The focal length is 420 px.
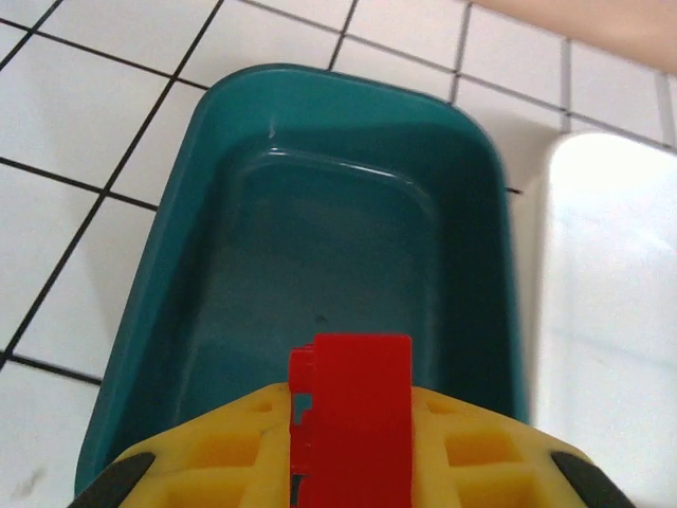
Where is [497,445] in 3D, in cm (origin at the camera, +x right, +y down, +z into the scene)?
(2.7, 3.2, 7.0)

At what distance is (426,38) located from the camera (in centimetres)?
35.7

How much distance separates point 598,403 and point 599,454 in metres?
0.03

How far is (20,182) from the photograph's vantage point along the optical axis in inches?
9.43

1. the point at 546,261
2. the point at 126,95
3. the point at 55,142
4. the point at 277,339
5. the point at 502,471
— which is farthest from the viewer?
the point at 126,95

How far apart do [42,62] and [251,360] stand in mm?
243

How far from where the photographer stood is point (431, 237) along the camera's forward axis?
0.27 meters

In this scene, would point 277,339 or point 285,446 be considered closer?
point 285,446

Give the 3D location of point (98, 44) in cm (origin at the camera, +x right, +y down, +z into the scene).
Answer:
(-16.7, -14.8, 29.0)

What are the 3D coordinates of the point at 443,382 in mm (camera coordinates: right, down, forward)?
(59, 70, 232)

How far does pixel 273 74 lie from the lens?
0.22 m

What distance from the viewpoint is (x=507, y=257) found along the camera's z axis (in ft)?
0.66

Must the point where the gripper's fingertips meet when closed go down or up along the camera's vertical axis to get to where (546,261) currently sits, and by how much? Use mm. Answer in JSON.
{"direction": "up", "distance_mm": 31}

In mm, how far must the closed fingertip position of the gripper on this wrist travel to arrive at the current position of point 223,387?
138

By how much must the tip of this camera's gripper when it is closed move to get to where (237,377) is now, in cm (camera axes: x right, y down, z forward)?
(-5.3, 2.9, 12.4)

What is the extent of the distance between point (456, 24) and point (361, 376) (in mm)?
390

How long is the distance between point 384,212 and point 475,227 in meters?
0.06

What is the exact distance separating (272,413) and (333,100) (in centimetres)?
19.9

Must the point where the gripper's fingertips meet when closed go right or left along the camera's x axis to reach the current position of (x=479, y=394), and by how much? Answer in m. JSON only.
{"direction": "right", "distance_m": 0.067}

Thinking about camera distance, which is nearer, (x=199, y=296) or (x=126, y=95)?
(x=199, y=296)

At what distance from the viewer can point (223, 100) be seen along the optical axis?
0.22 metres

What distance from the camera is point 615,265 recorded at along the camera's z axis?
29.1cm

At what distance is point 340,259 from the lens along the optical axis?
25.4 cm

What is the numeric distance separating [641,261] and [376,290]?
0.20 metres

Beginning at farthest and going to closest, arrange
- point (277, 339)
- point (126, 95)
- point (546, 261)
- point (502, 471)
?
point (126, 95) → point (277, 339) → point (546, 261) → point (502, 471)

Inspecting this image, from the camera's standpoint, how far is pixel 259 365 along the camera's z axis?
0.22m

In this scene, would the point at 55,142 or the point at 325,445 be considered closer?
the point at 325,445
